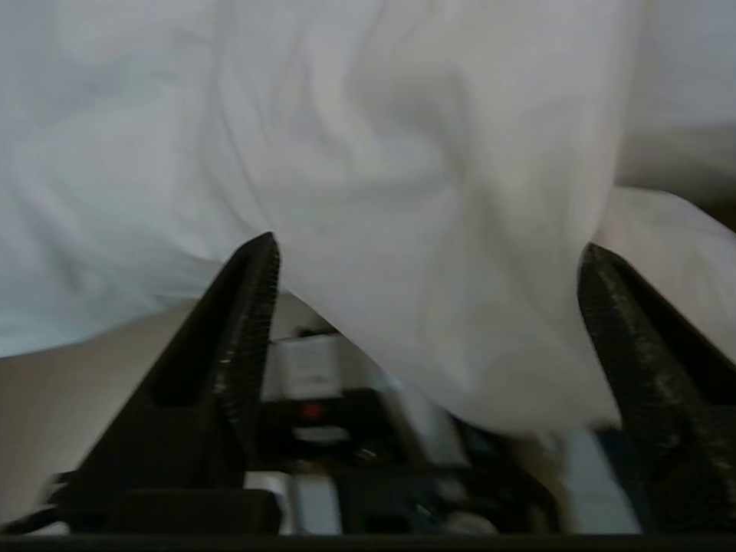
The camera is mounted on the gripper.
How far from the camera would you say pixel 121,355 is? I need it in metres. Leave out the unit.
1.448

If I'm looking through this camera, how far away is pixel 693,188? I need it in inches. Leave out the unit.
14.5

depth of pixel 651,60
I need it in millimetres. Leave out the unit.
302

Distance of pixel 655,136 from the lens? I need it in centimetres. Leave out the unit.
31.8

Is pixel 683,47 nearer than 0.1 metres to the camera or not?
No

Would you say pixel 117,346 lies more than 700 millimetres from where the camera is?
Yes

